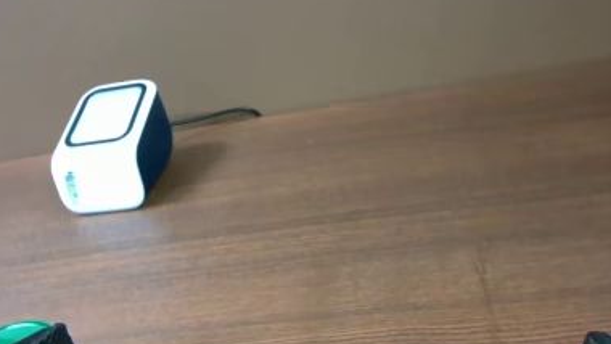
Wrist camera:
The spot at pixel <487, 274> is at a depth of 33 centimeters.
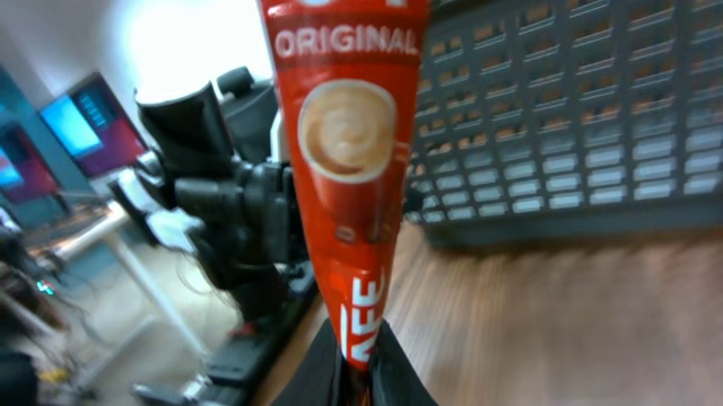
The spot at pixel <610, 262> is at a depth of 35 centimeters.
